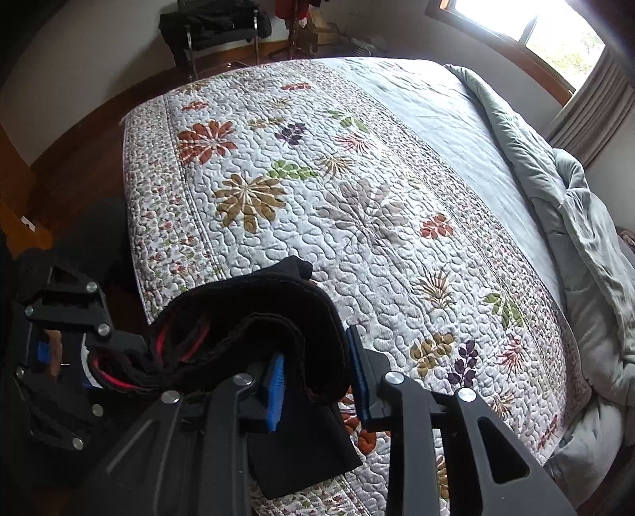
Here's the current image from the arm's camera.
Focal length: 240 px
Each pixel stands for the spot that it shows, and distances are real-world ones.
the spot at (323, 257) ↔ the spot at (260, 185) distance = 19.7 centimetres
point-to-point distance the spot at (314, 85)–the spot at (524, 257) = 82.3 centimetres
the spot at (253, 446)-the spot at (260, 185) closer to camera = The spot at (253, 446)
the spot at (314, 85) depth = 64.7 centimetres
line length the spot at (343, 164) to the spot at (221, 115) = 36.6 centimetres
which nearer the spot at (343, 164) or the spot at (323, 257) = The spot at (323, 257)
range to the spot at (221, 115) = 52.4 centimetres
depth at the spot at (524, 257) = 46.3 centimetres
